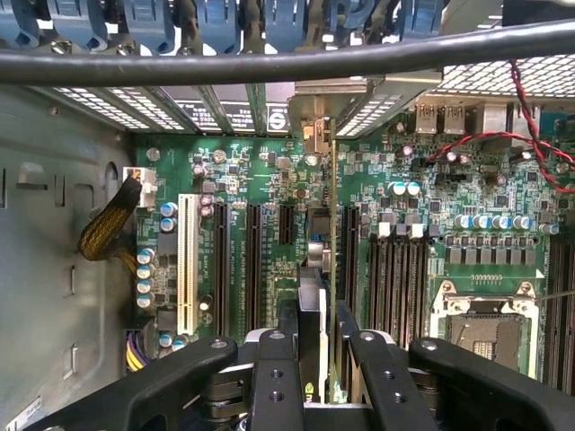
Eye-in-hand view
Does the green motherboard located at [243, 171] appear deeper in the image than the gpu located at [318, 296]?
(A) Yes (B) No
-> (A)
